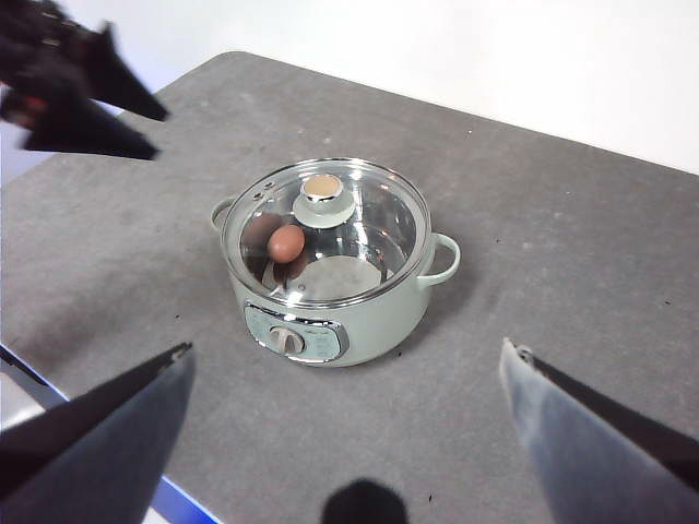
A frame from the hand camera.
How much farther away does the egg @ 286,241 sit than point 20,473? In inches, please. 21.6 in.
is the pot @ 329,311 closer than 8.6 in to the camera No.
Seen from the camera, which is farther off, point 475,55 or point 394,286? Point 475,55.
